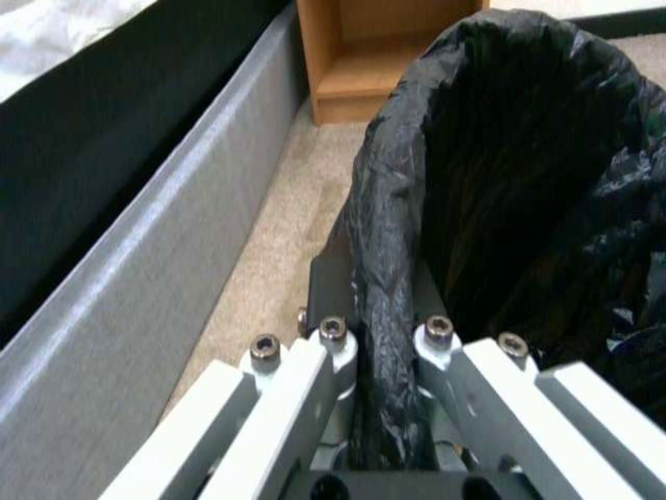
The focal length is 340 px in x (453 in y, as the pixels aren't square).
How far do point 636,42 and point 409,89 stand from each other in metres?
1.163

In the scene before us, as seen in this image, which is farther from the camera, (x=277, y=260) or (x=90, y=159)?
(x=277, y=260)

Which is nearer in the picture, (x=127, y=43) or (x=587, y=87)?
(x=587, y=87)

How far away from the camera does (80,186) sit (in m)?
0.384

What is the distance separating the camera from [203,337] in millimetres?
535

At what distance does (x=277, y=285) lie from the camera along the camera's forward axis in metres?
0.584

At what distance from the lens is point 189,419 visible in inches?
2.77

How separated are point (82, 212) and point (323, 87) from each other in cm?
61.2

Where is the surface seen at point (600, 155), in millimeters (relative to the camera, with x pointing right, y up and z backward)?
(138, 36, -173)

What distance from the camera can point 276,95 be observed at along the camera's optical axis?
0.776 meters

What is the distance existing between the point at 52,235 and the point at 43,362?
4.13 inches

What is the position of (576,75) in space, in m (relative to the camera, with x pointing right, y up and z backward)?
(0.109, 0.058, -0.150)

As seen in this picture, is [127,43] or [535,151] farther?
[127,43]

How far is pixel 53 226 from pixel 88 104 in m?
0.113

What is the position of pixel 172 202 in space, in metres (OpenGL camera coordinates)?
(-0.215, 0.047, -0.453)

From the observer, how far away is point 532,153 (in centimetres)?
17.6

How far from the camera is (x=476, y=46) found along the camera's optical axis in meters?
0.135

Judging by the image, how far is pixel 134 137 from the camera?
0.455m

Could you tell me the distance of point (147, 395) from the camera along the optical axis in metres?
0.432

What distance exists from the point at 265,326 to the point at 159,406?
0.542 ft

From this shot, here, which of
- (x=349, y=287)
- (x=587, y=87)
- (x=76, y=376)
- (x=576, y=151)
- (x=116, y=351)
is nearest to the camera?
(x=349, y=287)

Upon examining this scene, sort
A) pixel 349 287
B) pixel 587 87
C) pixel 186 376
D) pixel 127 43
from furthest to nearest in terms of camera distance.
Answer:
pixel 186 376 → pixel 127 43 → pixel 587 87 → pixel 349 287

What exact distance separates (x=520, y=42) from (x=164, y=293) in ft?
1.469
